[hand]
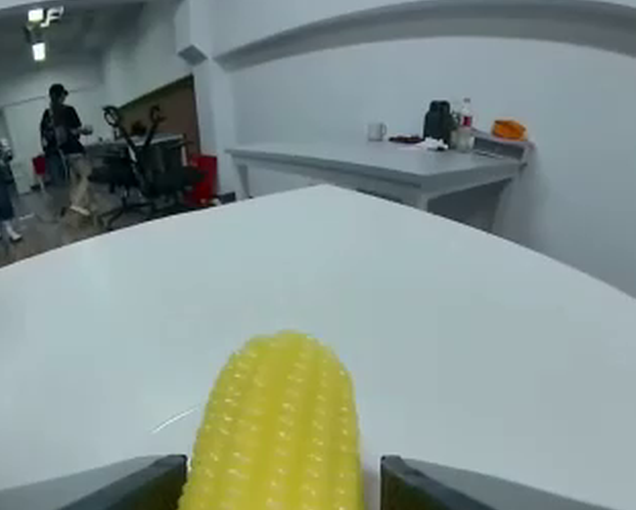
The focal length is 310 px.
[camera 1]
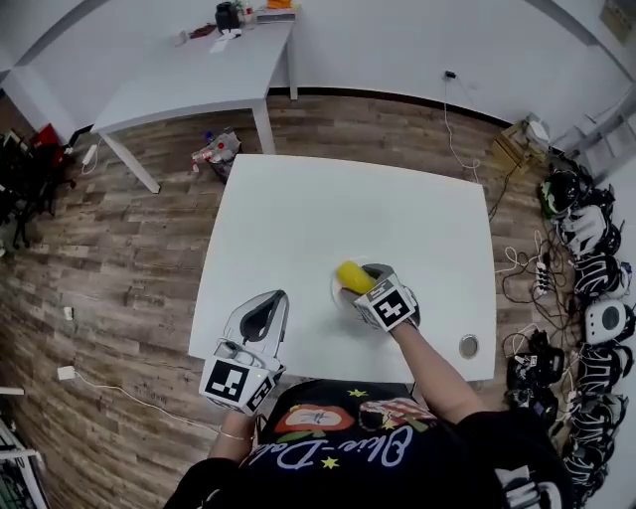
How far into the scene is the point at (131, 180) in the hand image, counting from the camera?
approx. 104 inches
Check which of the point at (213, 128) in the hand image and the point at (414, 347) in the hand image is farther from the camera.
the point at (213, 128) in the hand image
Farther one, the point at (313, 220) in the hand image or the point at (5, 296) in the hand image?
the point at (313, 220) in the hand image
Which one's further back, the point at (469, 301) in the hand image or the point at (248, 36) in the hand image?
the point at (248, 36) in the hand image
